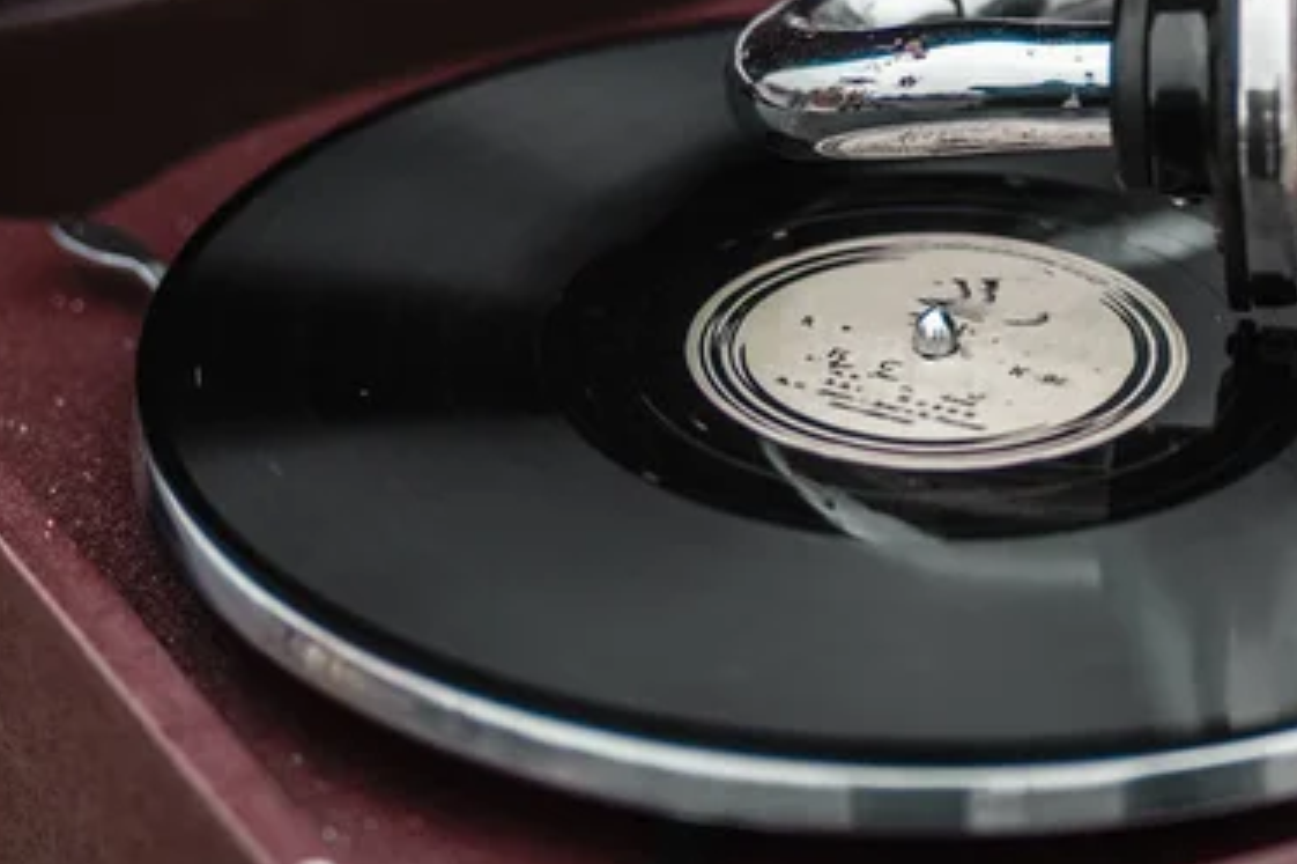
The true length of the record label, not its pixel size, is 0.079 m.
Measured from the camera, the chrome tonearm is 0.776 m away.
